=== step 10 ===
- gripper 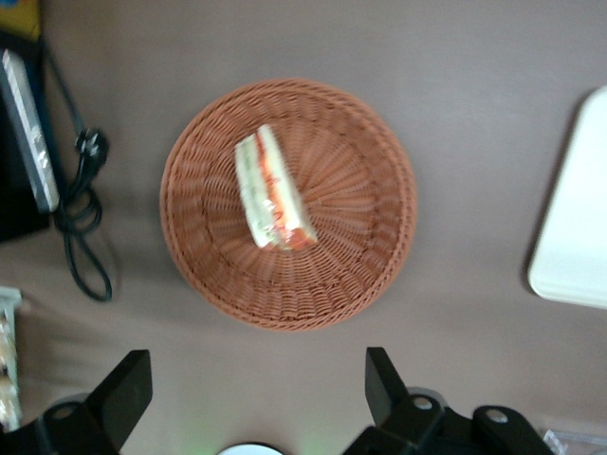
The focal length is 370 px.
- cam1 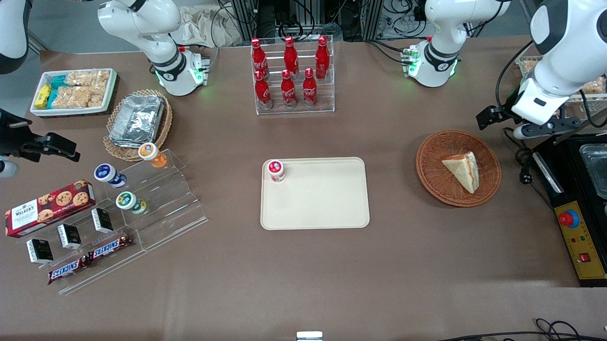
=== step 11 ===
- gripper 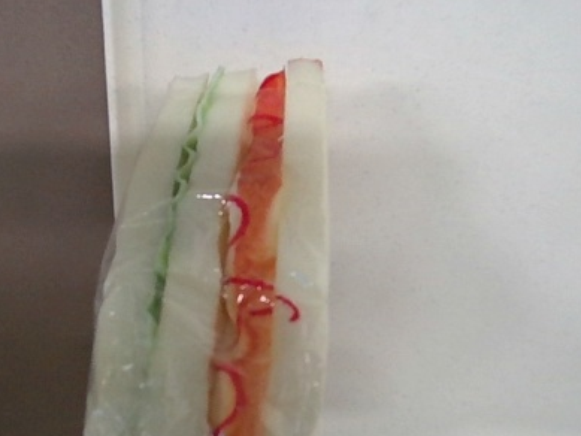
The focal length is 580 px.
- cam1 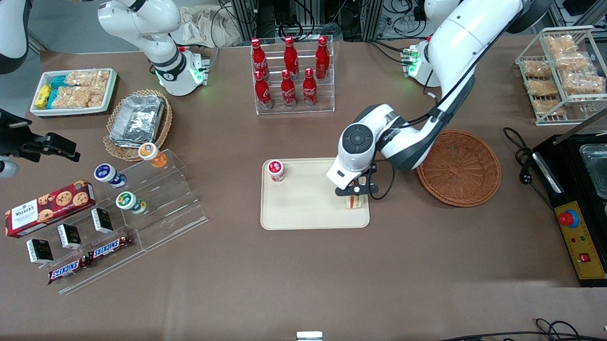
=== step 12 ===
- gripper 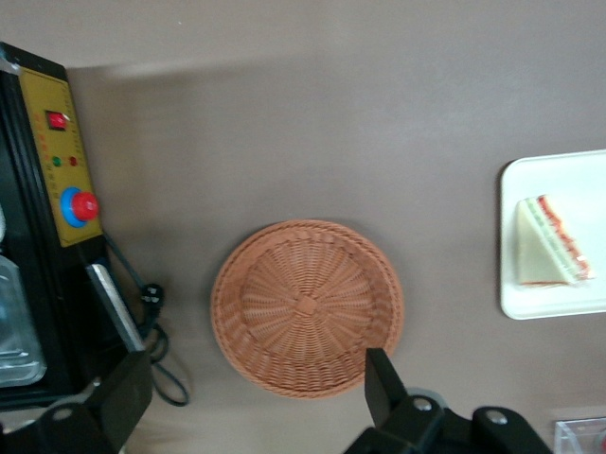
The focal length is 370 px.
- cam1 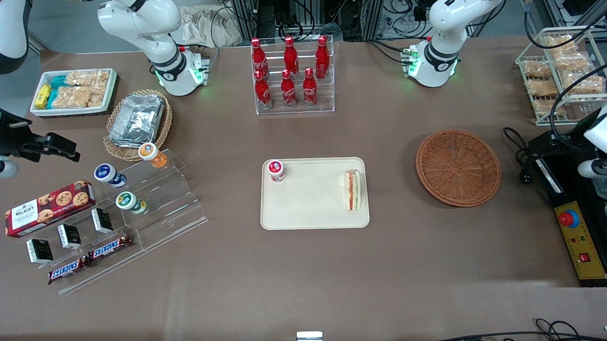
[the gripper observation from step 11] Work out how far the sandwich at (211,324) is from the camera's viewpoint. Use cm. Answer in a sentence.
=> From where the picture was taken, the sandwich at (211,324) is about 13.1 centimeters away.
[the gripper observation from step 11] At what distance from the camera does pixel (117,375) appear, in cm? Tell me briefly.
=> The distance from the camera to pixel (117,375) is 12.5 centimeters.
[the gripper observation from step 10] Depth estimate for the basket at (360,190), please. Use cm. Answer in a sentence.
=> The basket at (360,190) has a depth from the camera of 45.3 centimeters.
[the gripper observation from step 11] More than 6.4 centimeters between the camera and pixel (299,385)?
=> yes
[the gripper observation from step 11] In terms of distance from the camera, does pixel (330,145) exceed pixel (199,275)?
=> yes
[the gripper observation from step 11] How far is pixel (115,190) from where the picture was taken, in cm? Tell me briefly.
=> Pixel (115,190) lies at roughly 23.1 centimeters from the camera.
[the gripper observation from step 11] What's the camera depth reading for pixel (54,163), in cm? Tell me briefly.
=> Looking through the camera, pixel (54,163) is about 23.5 centimeters away.
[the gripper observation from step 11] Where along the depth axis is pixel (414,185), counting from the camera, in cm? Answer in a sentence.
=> The distance between the camera and pixel (414,185) comes out to 22.2 centimeters.
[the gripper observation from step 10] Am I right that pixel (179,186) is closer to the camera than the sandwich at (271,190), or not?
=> no
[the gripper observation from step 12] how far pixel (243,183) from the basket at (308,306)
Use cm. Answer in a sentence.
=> The basket at (308,306) lies at a distance from pixel (243,183) of about 22.4 centimeters.
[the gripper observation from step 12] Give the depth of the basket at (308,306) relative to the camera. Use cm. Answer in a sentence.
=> In camera coordinates, the basket at (308,306) has a depth of 60.1 centimeters.
